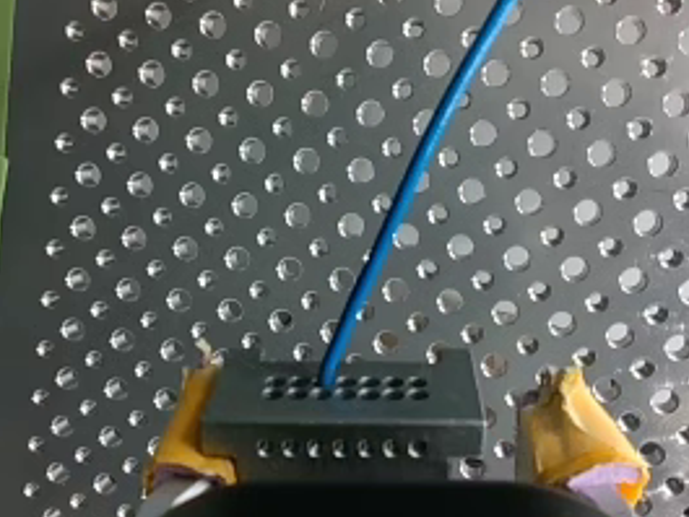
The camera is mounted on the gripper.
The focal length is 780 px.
- point (3, 310) depth estimate: 12.2 inches
- point (513, 292) camera range: 10.8 inches
- distance from camera to point (425, 209): 10.9 inches
- point (526, 320) observed depth: 10.9 inches
- point (609, 177) depth estimate: 10.4 inches
